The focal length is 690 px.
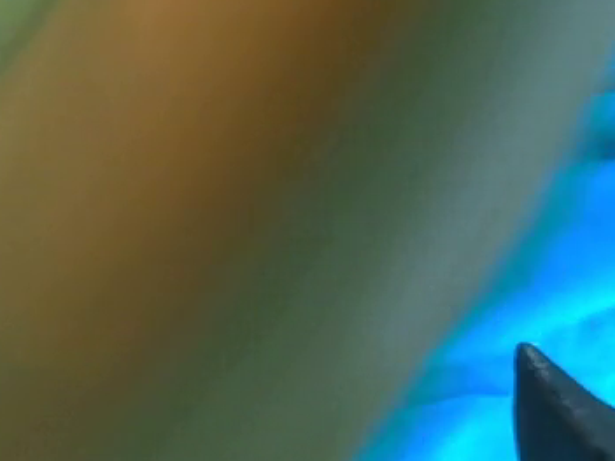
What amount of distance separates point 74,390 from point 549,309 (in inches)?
5.92

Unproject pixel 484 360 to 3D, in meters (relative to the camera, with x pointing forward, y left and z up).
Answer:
(0.219, -0.059, -0.043)

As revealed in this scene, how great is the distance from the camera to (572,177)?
9.15 inches

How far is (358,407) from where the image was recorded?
0.213 meters

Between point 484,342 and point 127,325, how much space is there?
11.1cm

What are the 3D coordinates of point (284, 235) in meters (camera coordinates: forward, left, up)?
(0.196, 0.006, -0.002)

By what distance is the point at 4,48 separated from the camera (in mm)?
169

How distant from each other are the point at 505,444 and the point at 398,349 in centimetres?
5.1

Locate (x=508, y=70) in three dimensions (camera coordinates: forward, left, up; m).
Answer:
(0.215, -0.065, 0.051)

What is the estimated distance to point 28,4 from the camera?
169 millimetres

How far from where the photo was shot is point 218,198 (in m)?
0.194

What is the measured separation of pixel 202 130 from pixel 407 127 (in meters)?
0.060

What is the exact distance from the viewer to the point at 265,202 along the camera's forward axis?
0.640 ft

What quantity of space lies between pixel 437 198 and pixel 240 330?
71 millimetres

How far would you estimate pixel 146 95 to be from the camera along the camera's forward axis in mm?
182

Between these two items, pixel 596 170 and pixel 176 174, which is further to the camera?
pixel 596 170

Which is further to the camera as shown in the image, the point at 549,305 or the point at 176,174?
the point at 549,305

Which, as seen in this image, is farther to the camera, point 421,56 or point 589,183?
point 589,183

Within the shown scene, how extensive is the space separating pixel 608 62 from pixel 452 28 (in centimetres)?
7.9

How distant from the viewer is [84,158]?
7.10 inches

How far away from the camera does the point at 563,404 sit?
10.1cm
